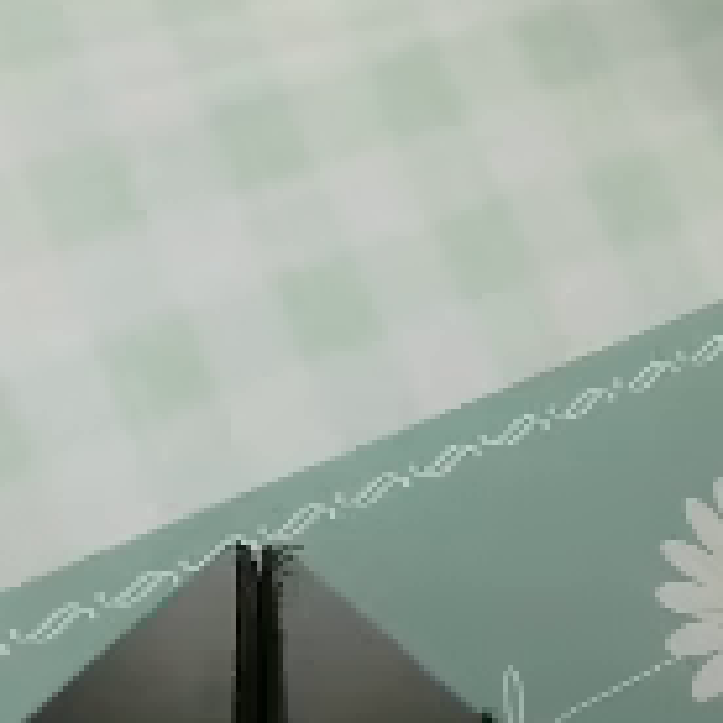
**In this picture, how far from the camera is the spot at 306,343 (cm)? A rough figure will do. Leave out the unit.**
53

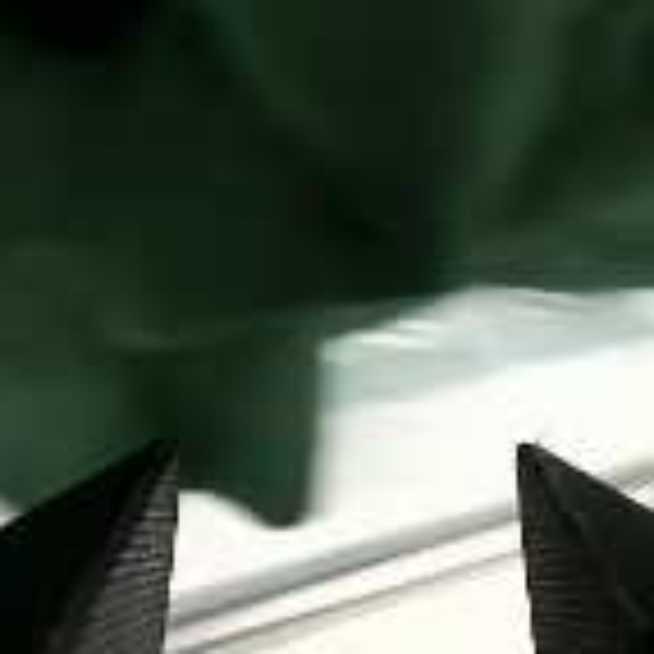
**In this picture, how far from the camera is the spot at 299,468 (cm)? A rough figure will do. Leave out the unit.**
26

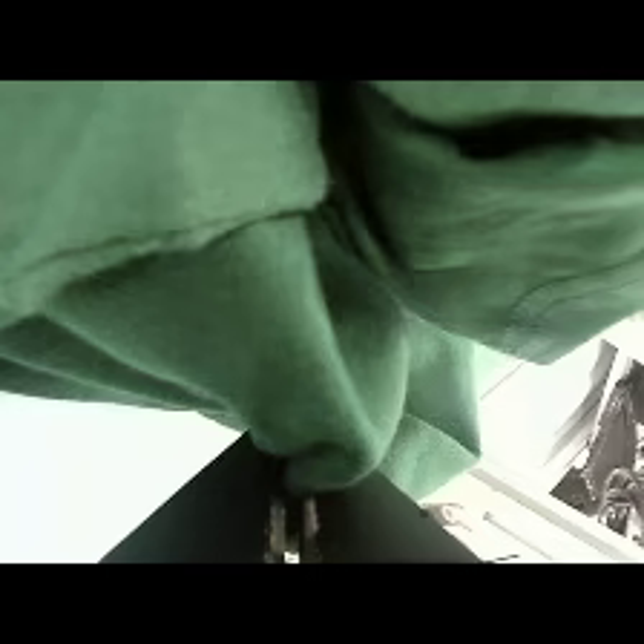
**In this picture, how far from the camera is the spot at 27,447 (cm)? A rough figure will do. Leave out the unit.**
17

